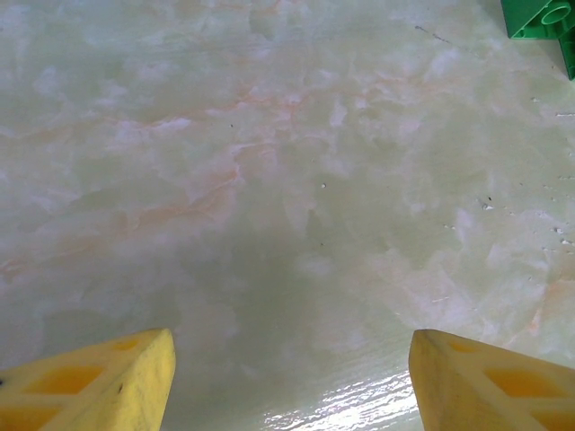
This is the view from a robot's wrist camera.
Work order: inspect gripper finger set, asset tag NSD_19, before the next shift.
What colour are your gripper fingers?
Yellow
fingertips to the loose green brick at (542, 20) under 410 mm? Reply YES or NO.
YES.
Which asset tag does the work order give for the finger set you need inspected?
The work order gives the asset tag as NSD_19.
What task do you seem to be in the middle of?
Possibly picking up a toy brick
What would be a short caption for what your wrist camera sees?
Open gripper over a marbled surface
